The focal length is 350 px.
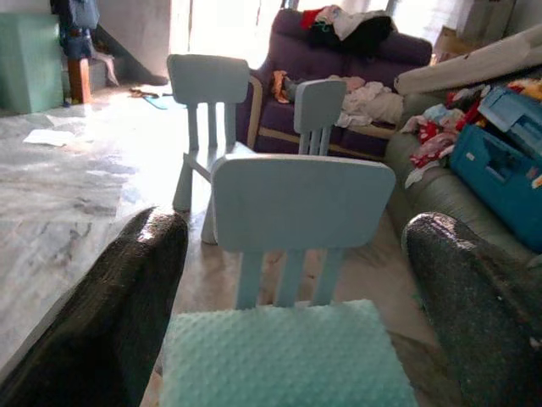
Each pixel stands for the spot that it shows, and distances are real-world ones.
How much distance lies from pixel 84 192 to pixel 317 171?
1102 millimetres

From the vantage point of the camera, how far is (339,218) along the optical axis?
616mm

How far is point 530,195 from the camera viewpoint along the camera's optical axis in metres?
0.834

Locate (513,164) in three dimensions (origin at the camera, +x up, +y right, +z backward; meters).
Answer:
(0.101, 0.623, -0.906)

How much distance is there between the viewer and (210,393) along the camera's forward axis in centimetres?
46.7

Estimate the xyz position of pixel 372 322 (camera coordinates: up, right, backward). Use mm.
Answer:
(-213, 173, -621)

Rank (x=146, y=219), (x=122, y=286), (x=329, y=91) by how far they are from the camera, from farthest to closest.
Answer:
(x=329, y=91)
(x=146, y=219)
(x=122, y=286)

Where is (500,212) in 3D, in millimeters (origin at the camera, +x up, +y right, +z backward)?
(-23, 592, -908)

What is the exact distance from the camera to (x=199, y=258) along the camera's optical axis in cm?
116.6

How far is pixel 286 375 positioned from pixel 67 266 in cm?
81.4

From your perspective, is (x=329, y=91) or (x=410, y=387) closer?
(x=410, y=387)

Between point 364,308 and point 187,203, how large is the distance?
0.891 meters

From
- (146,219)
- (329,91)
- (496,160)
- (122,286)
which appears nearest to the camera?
(122,286)

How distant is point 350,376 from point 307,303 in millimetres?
215

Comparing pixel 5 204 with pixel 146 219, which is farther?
pixel 5 204

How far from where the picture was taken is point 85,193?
1314 mm

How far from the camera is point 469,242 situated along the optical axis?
0.265 feet

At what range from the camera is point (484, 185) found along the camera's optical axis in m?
0.990

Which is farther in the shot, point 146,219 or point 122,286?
point 146,219

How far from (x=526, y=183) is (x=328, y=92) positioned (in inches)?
26.00

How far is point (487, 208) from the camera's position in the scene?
3.174 ft

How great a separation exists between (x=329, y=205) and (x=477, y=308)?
1.746 ft

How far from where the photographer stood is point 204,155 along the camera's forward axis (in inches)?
48.48
